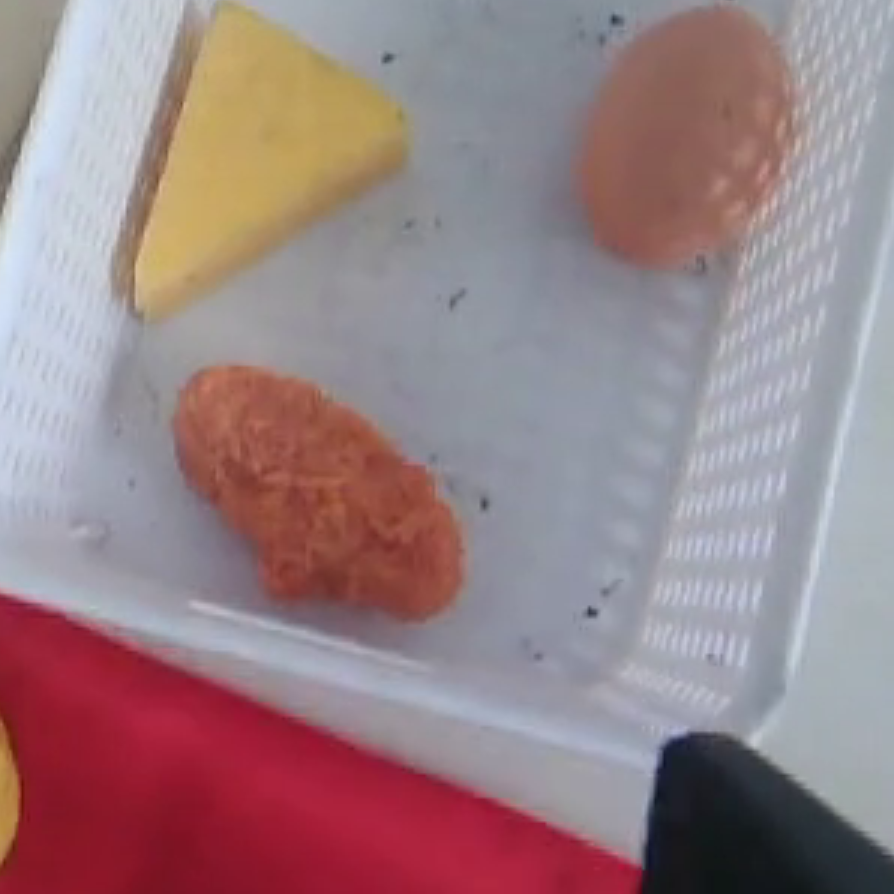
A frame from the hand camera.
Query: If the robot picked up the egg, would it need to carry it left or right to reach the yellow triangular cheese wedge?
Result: left
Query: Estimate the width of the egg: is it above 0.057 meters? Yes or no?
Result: no
